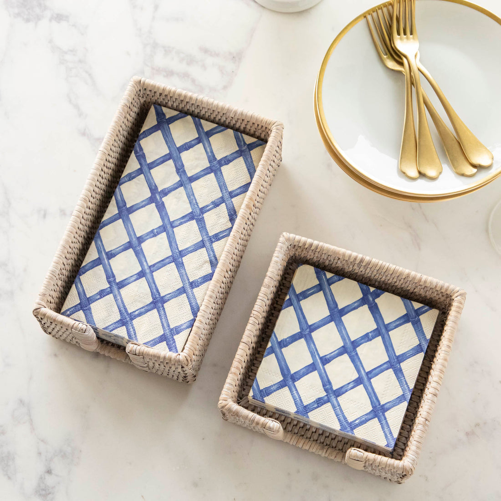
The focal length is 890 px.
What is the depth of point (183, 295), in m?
0.719
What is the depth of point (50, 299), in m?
0.712
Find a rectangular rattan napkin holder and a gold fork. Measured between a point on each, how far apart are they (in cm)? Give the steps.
Rectangular rattan napkin holder: pixel (100, 201), depth ~ 75.8 cm
Gold fork: pixel (399, 66), depth ~ 74.9 cm
Difference in the image plane ~ 27.6 cm
Depth difference = 75.8 - 74.9 = 0.9 cm
Total distance = sqrt(difference in the image plane**2 + depth difference**2) = sqrt(27.6**2 + 0.9**2) = 27.6 cm
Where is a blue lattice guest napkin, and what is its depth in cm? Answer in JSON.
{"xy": [164, 231], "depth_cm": 73.8}
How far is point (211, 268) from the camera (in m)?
0.726
